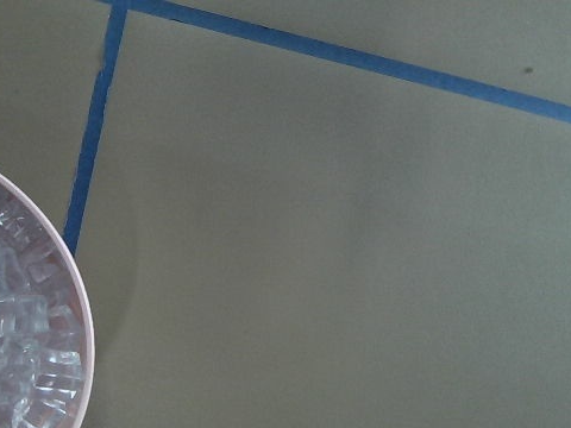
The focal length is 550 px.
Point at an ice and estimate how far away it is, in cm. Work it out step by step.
Position in the image: (16, 314)
Edge pixels: (18, 295), (19, 334)
Span in the image = √((19 − 18)² + (334 − 295)²) = 39 px
Real span ≈ 2.1 cm
Distance from the camera = focal length × real span ÷ span in the image = 550 × 2.1 ÷ 39 = 29.6 cm
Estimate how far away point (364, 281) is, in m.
0.36
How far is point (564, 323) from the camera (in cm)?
37.0
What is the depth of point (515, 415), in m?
0.37
